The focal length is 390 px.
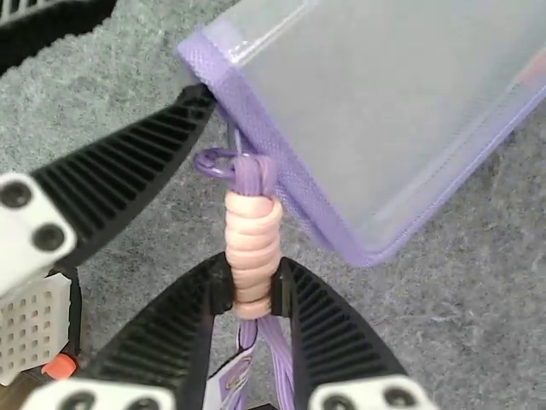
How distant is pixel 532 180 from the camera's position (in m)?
0.24

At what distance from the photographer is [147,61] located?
22.3 centimetres

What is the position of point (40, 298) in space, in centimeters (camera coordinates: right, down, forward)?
(-14.5, 6.2, 24.7)

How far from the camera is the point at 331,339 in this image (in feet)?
0.31

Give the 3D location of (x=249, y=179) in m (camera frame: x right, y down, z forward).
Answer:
(-0.006, -0.006, 0.117)

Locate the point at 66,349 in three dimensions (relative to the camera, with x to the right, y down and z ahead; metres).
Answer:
(-0.139, 0.103, 0.269)

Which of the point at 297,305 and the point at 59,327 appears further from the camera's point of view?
the point at 59,327

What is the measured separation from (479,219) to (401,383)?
0.20 metres

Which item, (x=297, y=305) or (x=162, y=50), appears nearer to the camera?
(x=297, y=305)

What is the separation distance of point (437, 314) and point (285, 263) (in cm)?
18.0

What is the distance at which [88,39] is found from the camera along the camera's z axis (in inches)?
8.63

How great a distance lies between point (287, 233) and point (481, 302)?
0.454 ft

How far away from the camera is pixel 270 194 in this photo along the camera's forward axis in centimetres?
12.3

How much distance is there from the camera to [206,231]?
25.2 cm

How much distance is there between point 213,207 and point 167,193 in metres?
0.03

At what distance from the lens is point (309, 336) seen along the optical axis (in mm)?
95

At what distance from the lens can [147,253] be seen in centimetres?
25.8

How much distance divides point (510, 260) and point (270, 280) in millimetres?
199

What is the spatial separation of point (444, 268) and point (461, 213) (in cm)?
3.8

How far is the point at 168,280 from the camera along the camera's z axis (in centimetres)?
26.2
